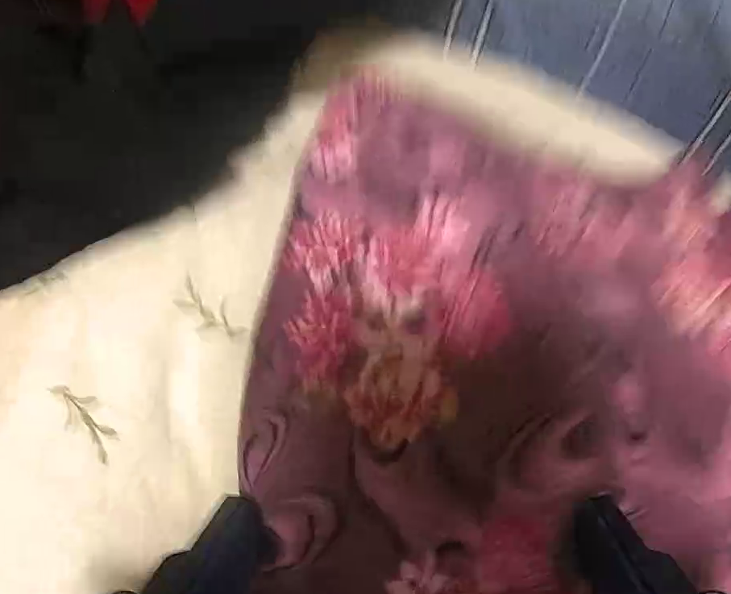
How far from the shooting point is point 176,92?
0.16 m

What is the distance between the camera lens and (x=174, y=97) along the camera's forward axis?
0.16 meters

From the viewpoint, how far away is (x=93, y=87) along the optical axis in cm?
14.5

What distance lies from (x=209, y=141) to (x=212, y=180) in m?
0.01

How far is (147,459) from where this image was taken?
0.12m

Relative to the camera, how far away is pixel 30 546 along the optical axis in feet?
0.35

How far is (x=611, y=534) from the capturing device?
86mm

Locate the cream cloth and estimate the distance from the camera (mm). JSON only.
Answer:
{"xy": [65, 409], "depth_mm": 128}

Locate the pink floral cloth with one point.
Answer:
(523, 409)

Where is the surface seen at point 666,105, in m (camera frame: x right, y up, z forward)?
(0.148, 0.105, 0.207)

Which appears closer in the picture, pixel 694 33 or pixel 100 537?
pixel 100 537

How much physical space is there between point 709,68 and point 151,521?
11.76 inches

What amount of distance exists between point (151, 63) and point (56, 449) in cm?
13.2

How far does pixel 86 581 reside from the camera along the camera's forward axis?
0.10 meters

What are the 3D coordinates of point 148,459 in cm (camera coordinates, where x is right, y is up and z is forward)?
(-6.2, -4.2, 12.4)

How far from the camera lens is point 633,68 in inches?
7.95

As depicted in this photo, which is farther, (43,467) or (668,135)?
(668,135)

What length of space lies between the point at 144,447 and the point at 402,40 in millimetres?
207
